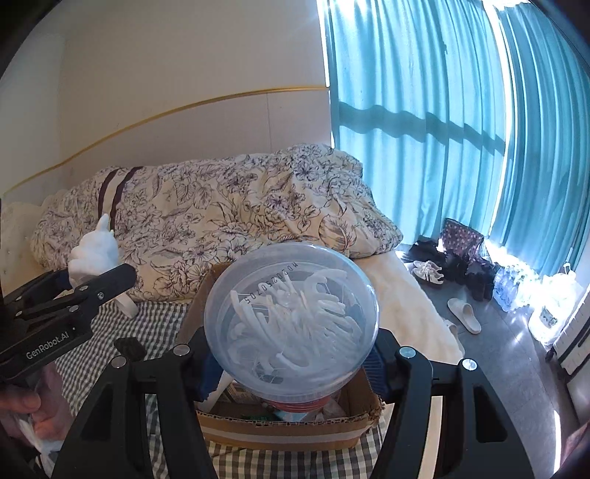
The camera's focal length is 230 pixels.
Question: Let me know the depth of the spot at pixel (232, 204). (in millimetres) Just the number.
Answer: 680

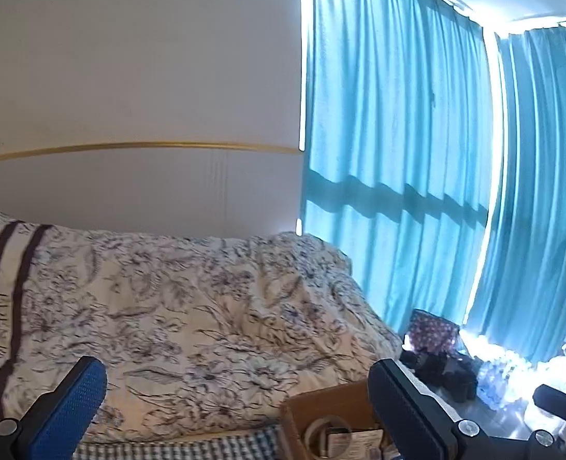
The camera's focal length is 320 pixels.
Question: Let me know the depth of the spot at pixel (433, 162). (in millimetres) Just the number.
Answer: 1706

